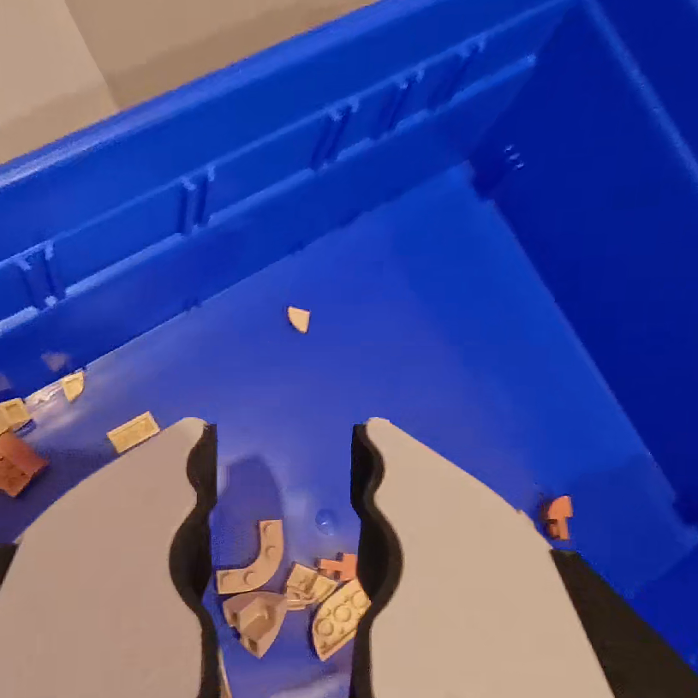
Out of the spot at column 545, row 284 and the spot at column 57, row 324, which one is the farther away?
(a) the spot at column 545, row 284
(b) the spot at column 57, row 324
a
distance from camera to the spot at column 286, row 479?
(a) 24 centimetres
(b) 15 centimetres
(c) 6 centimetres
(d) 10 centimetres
a
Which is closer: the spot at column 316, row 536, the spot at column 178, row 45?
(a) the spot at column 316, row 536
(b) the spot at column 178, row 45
a
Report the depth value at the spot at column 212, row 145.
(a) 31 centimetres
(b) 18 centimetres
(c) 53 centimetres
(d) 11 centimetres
b
